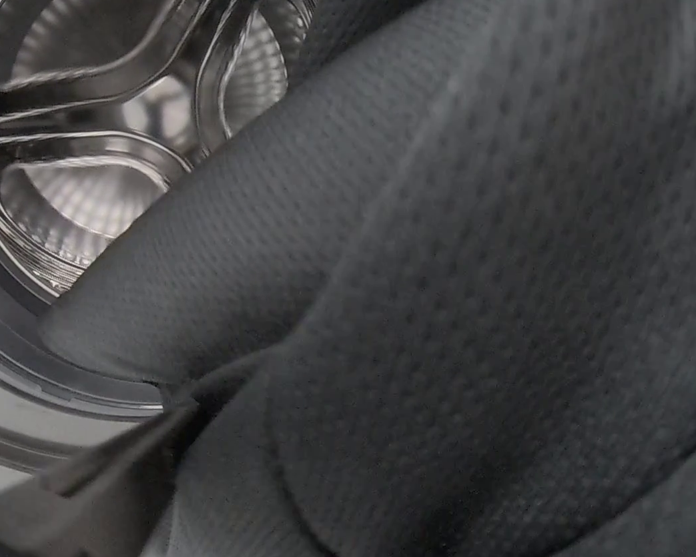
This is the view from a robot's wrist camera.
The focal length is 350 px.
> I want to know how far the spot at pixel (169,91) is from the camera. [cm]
About 33.2 centimeters.
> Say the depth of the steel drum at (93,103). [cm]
About 29.3 centimeters.
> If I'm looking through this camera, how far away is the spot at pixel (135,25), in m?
About 0.277 meters.
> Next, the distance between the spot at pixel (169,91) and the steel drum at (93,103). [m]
About 0.087 meters.
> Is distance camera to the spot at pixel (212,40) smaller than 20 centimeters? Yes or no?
No.
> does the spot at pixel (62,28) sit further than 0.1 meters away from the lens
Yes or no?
Yes.
